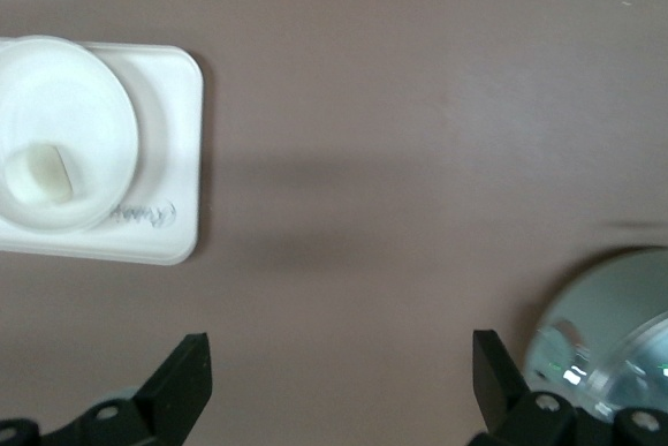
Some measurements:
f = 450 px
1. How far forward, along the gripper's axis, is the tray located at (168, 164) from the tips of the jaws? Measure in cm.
30.4 centimeters.
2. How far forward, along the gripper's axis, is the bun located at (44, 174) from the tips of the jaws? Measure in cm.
28.1 centimeters.
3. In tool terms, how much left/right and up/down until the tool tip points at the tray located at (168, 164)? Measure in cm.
Left 19.6 centimeters; up 3.8 centimeters.
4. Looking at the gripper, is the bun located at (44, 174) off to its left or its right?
Left.
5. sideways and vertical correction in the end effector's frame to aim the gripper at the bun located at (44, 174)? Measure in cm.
Left 31.0 centimeters; up 3.0 centimeters.
